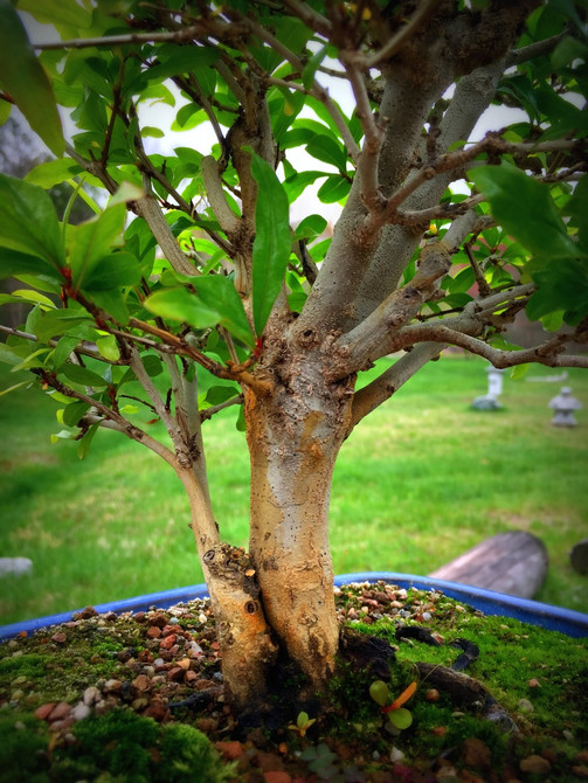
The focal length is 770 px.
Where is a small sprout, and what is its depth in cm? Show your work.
Pixel: (394, 706)
Opposite edges: (376, 680), (408, 726)
Apparent span = √((408 − 376)² + (726 − 680)²) = 56 px
Physical span ≈ 1.8 cm
Depth = focal length × physical span / apparent span = 770 × 1.8 / 56 = 24.8 cm
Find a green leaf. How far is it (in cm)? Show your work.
Pixel: (268, 240)
Opposite edges: (261, 333), (270, 167)
Apparent span = √((270 − 261)² + (333 − 167)²) = 166 px
Physical span ≈ 4.8 cm
Depth = focal length × physical span / apparent span = 770 × 4.8 / 166 = 22.3 cm
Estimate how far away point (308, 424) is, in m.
0.260
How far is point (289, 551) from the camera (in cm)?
26.4
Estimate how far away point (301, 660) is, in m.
0.263
